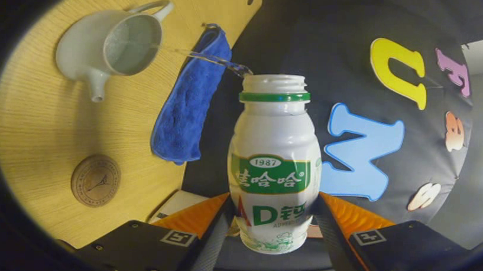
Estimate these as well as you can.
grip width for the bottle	6 cm
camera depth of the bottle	9 cm
